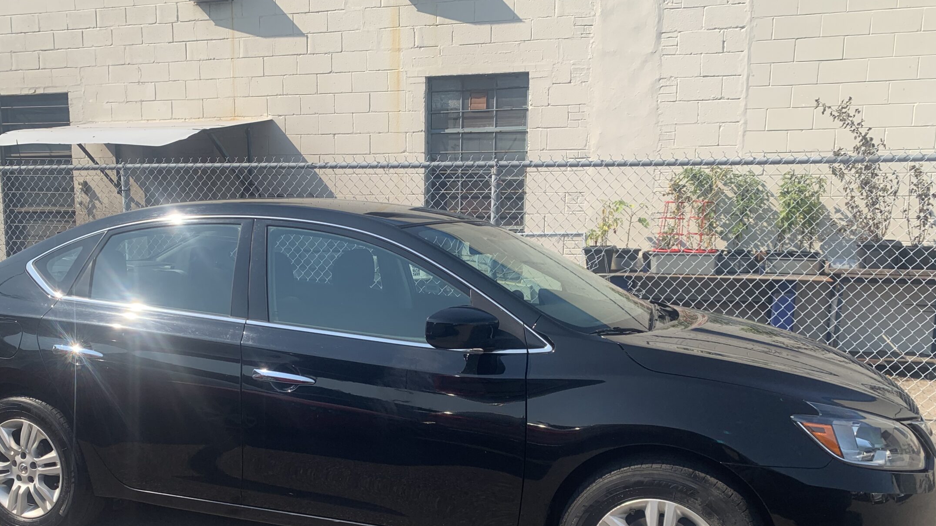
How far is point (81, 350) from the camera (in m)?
3.441
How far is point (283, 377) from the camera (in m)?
3.098
